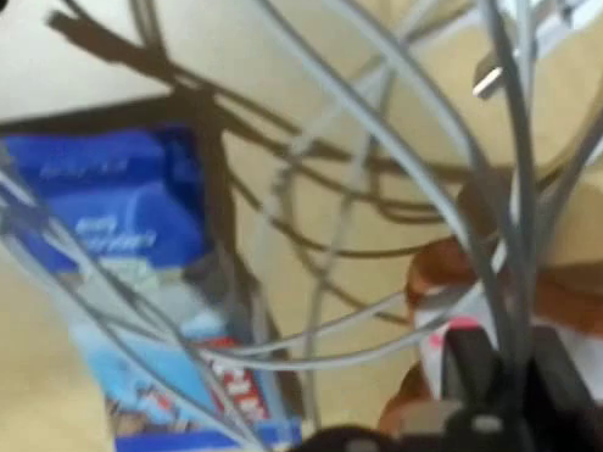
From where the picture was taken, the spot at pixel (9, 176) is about 27.1cm away.
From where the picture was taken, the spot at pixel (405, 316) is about 30.4cm away.
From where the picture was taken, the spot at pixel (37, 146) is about 27.3cm away.
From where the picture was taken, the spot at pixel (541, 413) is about 15.2cm away.
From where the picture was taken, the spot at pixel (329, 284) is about 30.3cm away.
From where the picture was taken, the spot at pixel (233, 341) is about 29.8cm away.
